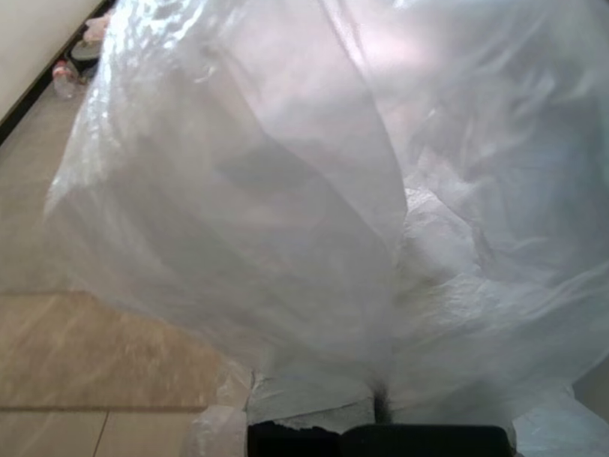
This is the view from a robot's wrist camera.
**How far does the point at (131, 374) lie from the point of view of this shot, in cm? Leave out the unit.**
83.6

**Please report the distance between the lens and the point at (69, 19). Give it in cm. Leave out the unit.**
177.7

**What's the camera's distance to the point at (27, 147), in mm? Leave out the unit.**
1381

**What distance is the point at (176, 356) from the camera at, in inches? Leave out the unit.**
33.6

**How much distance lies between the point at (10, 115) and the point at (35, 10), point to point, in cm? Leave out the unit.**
40.3

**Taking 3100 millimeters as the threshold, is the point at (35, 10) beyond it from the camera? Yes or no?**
No.

